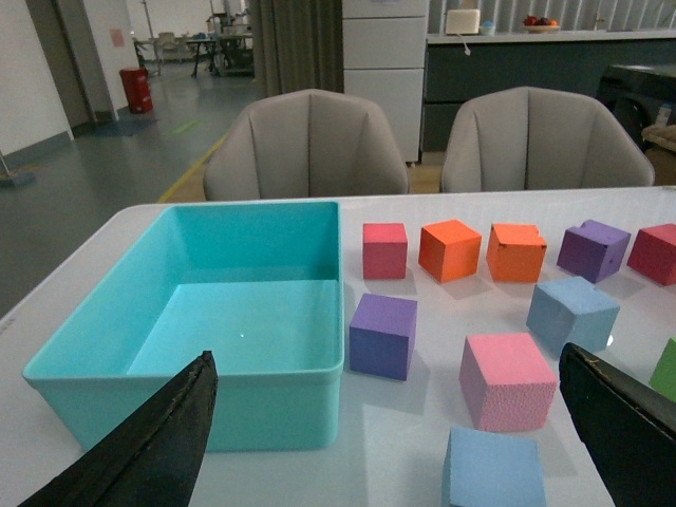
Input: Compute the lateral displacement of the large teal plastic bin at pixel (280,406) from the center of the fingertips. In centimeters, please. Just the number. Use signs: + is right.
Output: -5.2
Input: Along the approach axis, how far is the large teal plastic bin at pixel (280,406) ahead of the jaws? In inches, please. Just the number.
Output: 5.7
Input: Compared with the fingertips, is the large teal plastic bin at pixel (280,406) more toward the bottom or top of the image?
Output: bottom
